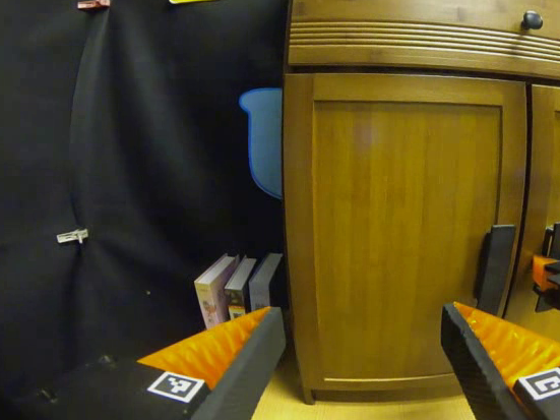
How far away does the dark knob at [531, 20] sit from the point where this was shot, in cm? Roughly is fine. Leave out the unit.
22
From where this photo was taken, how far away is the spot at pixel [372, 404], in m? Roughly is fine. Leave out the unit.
0.50
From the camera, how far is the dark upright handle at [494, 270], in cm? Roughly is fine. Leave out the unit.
30
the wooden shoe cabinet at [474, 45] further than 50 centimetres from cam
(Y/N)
N
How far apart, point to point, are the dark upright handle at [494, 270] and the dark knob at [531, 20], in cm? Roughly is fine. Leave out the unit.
33
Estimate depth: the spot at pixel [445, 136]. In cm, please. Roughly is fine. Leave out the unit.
31
